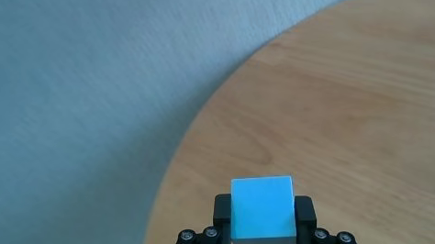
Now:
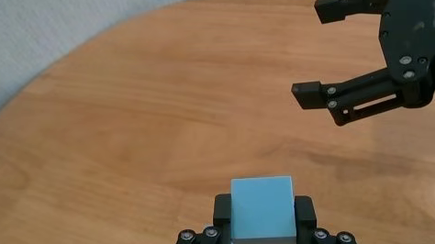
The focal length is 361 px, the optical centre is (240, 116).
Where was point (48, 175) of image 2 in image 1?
[292, 156]
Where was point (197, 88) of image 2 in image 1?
out of view
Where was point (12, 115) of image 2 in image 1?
[242, 83]
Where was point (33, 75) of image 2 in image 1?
[260, 43]
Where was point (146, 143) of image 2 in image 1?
[415, 140]
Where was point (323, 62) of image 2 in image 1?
out of view
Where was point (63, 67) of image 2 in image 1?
[294, 38]
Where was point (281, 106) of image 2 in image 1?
out of view
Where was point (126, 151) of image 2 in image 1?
[388, 145]
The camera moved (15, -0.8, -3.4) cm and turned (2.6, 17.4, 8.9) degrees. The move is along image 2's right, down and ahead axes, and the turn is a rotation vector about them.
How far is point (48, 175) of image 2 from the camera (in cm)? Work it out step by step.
Match in image 1: (292, 156)
Lens distortion: small
With the camera's turn undone = (292, 156) rotated by (-2.6, -17.4, -8.9) degrees = (189, 173)
Shift in x = 189 - 48 = 141 px
Pixels from centre = 189 - 240 = -51 px
Depth = (focal length · move right - pixels from centre · move ahead) / shift = (361 · 15 - (-51) · (-3.4)) / 141 = (5415 - 173.4) / 141 = 5241.6 / 141 = 37.2 cm
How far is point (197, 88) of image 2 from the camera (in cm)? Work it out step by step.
Match in image 1: out of view, so can't triangulate
Estimated depth ≈ 40.3 cm
